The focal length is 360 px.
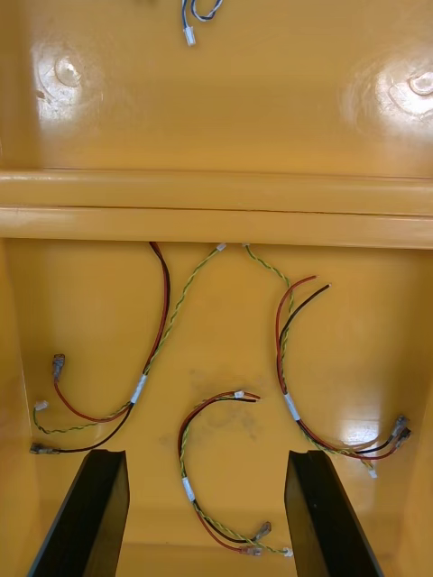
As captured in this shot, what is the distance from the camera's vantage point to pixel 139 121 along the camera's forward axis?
21.2cm

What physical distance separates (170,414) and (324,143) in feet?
0.697

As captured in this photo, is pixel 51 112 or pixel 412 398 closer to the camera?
pixel 51 112

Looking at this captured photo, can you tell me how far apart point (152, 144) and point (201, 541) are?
313 millimetres

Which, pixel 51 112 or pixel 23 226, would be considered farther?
pixel 51 112

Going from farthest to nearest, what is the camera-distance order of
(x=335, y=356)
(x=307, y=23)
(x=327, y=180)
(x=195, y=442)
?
(x=195, y=442) → (x=335, y=356) → (x=307, y=23) → (x=327, y=180)

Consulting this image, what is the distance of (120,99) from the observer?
0.208 meters

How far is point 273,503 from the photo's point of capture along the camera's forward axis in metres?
0.286

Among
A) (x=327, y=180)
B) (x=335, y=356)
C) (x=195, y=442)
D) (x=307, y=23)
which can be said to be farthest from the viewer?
(x=195, y=442)

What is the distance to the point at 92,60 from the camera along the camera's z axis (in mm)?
203

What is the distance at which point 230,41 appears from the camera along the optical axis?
19.9 cm

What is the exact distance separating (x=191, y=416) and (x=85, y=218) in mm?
167

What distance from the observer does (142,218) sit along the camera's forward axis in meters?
0.165

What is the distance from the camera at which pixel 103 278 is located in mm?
238

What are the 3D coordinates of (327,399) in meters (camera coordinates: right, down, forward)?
(0.087, 0.082, 0.260)

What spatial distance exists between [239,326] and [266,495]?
0.147 meters

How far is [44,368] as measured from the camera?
25.7 cm

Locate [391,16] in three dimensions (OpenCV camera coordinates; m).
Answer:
(0.101, -0.150, 0.194)

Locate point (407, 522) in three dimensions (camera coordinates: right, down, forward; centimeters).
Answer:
(16.0, 19.0, 28.5)

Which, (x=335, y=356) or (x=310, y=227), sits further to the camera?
(x=335, y=356)

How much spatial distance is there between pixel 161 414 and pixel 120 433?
0.037 metres

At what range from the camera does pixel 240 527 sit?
0.960 ft

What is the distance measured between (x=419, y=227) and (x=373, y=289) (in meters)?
0.081
